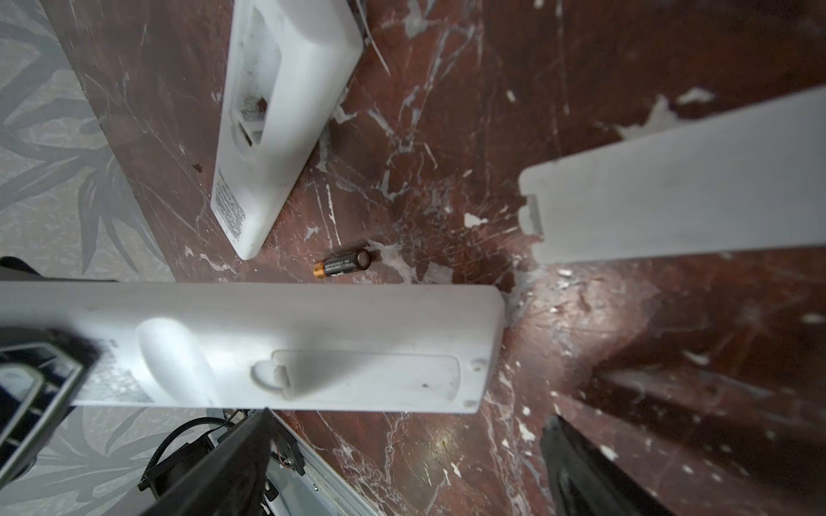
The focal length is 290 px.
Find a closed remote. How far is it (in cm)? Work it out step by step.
Location: (277, 348)
Opposite edges: (250, 408), (252, 283)
Size in the image = √((252 - 250)² + (408 - 283)²) = 125 px
Real size ≈ 4.2 cm
Distance from the camera = focal length · real size / size in the image = 290 · 4.2 / 125 = 9.7 cm
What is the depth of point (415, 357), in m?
0.09
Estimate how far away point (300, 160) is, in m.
0.14
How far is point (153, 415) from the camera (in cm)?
62.8
